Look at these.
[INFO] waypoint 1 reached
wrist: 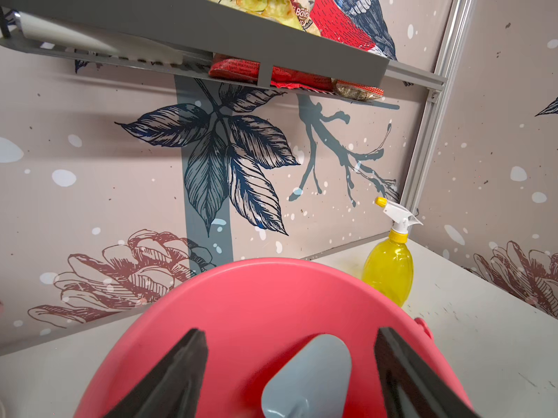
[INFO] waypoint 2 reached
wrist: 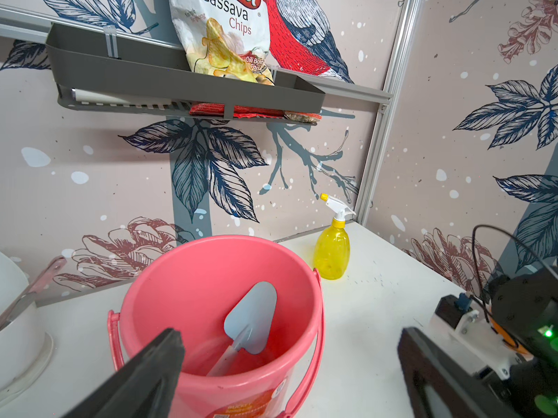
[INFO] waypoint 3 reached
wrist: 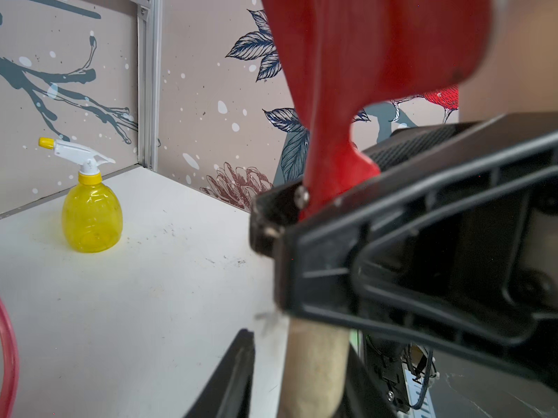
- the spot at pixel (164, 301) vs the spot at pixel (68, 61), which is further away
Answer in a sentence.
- Between the spot at pixel (68, 61) and the spot at pixel (164, 301), the one that lies farther from the camera is the spot at pixel (68, 61).
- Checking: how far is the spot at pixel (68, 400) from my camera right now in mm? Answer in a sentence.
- The spot at pixel (68, 400) sits 293 millimetres from the camera.
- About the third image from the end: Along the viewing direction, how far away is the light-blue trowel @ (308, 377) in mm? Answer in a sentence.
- The camera sees the light-blue trowel @ (308, 377) at a depth of 228 millimetres.
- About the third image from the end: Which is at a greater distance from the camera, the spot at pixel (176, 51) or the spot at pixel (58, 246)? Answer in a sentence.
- Comparing how far the spot at pixel (176, 51) and the spot at pixel (58, 246) are from the camera, the farther is the spot at pixel (58, 246).
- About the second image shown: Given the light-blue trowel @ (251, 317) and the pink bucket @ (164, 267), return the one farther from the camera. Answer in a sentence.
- Of the light-blue trowel @ (251, 317) and the pink bucket @ (164, 267), the one sitting further away is the light-blue trowel.
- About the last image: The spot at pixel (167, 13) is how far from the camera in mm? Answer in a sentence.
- The distance between the lens and the spot at pixel (167, 13) is 619 millimetres.
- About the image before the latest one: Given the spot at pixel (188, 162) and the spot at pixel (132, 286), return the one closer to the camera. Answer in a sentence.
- Depth-wise, of the spot at pixel (188, 162) and the spot at pixel (132, 286), the nearer is the spot at pixel (132, 286).
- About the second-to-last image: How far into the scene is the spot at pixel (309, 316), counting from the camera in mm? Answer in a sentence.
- From where the picture was taken, the spot at pixel (309, 316) is about 261 millimetres away.
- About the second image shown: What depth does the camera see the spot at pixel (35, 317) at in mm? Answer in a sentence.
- Along the camera's viewing axis, the spot at pixel (35, 317) is 333 millimetres out.
